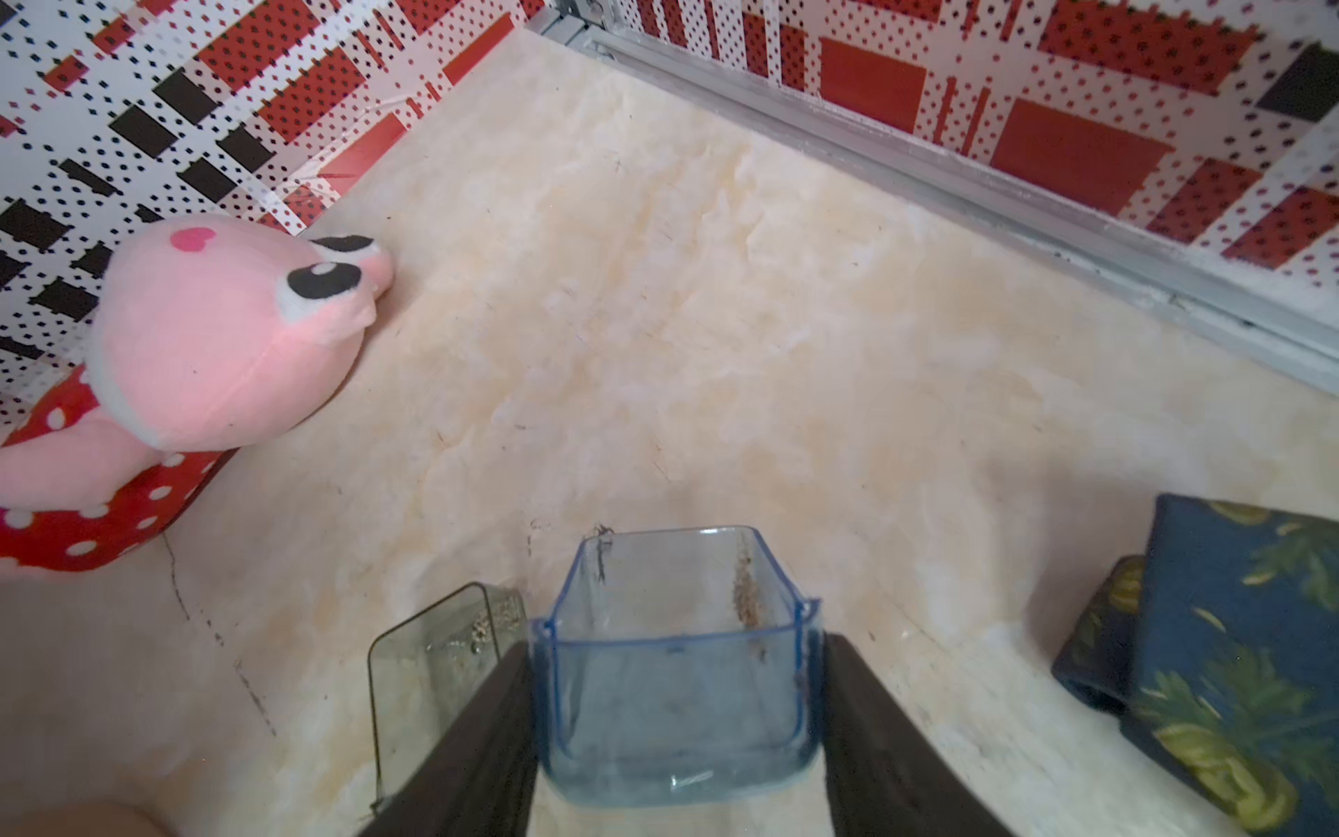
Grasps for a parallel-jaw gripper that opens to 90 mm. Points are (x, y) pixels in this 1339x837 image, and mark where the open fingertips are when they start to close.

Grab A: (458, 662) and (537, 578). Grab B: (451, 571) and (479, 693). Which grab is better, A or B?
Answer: B

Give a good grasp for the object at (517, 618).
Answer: [[448, 586], [471, 681]]

